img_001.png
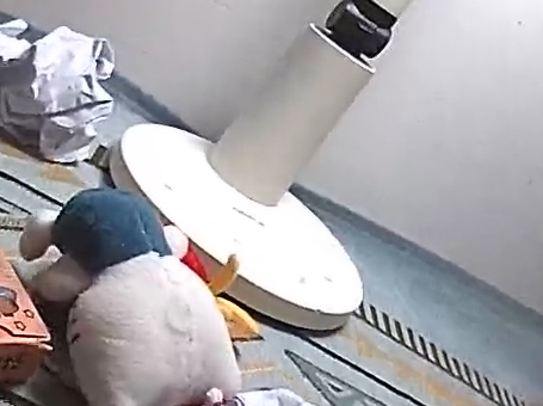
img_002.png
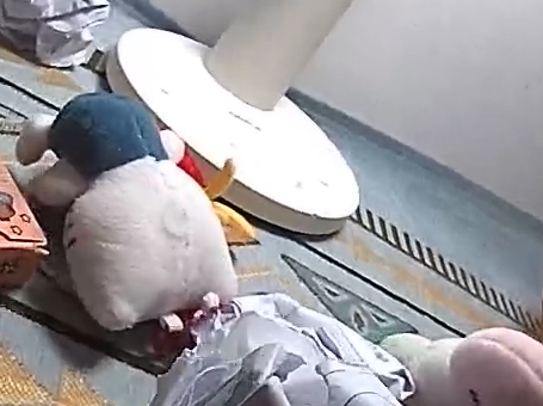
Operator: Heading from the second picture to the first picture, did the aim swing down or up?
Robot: up
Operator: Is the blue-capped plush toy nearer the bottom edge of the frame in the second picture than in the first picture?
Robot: no
